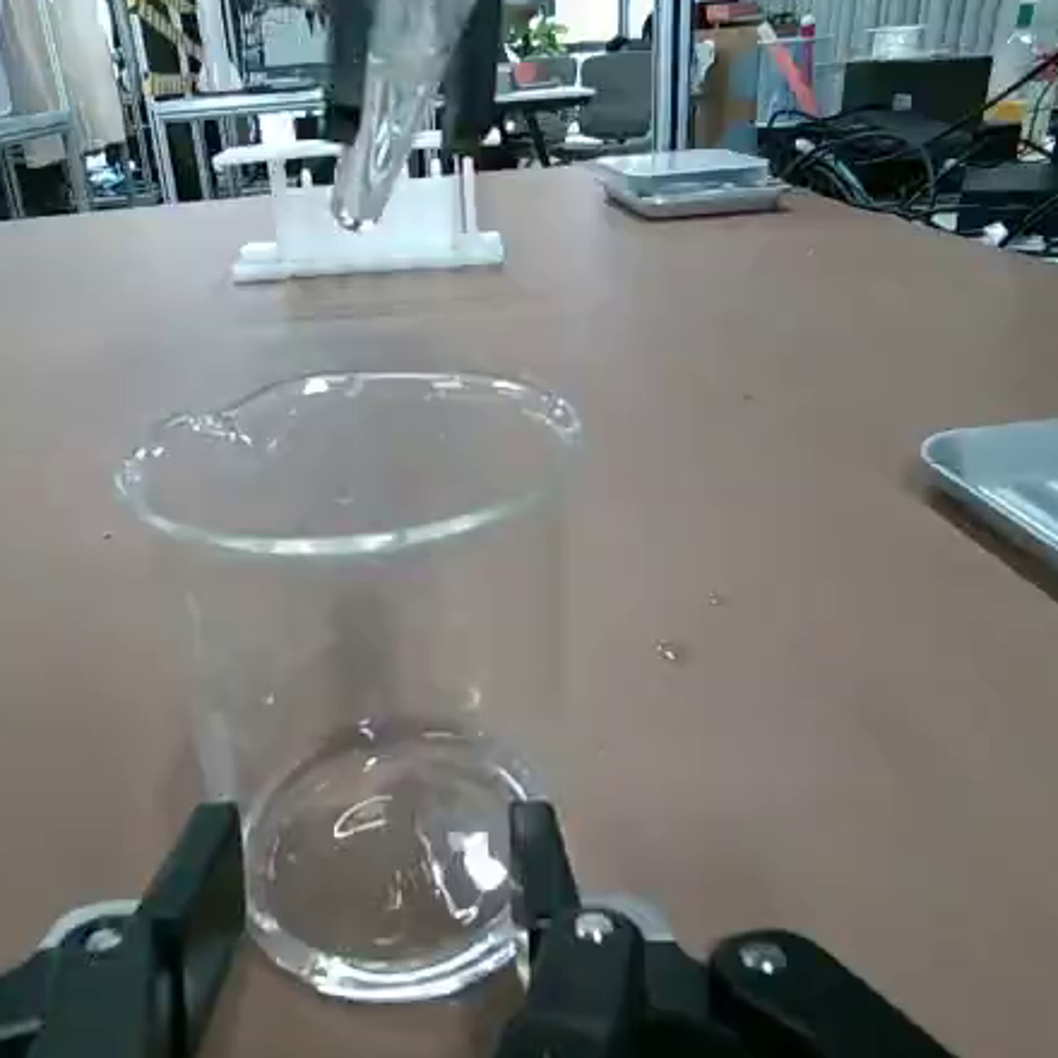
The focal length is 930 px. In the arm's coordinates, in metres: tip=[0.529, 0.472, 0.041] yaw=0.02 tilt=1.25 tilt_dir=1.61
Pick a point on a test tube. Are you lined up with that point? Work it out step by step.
Test tube: pixel (395, 78)
Spot straight below the gripper: (399, 971)
Error right in the picture ≈ 0.003 m
Error up in the picture ≈ 0.221 m
Picture right, in the arm's axes = (cos(yaw), sin(yaw)) = (cos(0.02), sin(0.02)) = (1.000, 0.020)
Picture up, in the arm's axes = (-sin(yaw), cos(yaw)) = (-0.020, 1.000)
Move = error right · picture right + error up · picture up = 0.003 · (1.000, 0.020) + 0.221 · (-0.020, 1.000) = (-0.001, 0.221) m
Target = tip + move = (0.529, 0.472) + (-0.001, 0.221) = (0.528, 0.693) m
Distance to move = √((-0.001)² + 0.221²) = 0.221 m
Lined up (within 0.02 m)? 0.221 ≥ 0.02, so no
